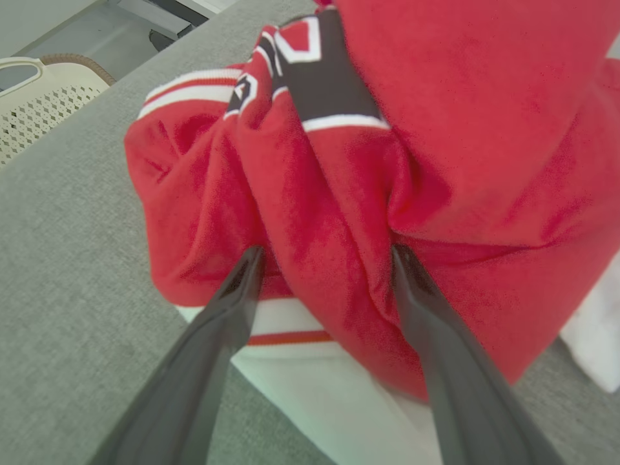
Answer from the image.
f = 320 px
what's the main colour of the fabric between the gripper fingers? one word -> red
More than 10 centimetres between the camera and the surface at (x=379, y=50)? Yes or no? -> No.
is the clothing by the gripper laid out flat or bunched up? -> bunched up
depth from camera for the crumpled garment at pixel (x=459, y=161) -> 7.9 centimetres.
What distance separates the surface at (x=1, y=356) from the camera? -> 10.7 centimetres.
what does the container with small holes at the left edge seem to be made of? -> it looks like it's made of plastic.
